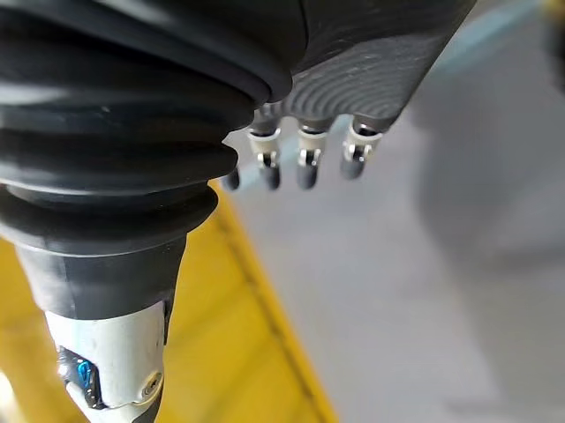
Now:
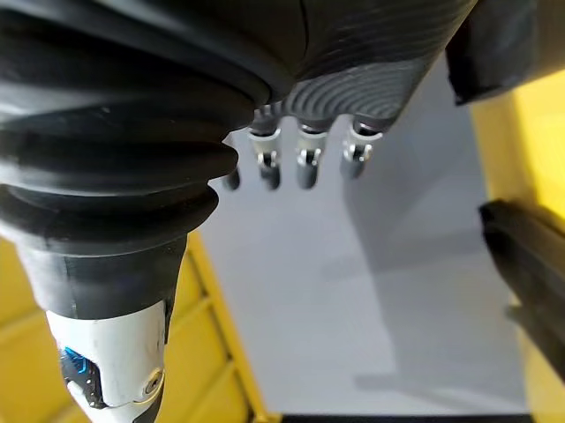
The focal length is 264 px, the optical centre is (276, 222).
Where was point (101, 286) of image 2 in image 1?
on the gripper
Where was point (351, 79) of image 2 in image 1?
on the gripper
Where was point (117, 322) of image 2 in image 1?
on the gripper
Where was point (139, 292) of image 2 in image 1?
on the gripper
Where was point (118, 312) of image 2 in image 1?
on the gripper
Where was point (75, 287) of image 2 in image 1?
on the gripper
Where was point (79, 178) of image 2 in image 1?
on the gripper
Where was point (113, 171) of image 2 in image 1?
on the gripper
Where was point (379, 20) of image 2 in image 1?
on the gripper
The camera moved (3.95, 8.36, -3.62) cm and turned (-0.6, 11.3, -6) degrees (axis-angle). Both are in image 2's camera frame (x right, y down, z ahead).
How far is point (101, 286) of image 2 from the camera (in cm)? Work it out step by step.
Same point in image 1: it moves with the camera, so can't triangulate
Estimated depth ≈ 6.3 cm
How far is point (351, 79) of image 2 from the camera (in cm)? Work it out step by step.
Same point in image 1: it moves with the camera, so can't triangulate
Estimated depth ≈ 8.6 cm
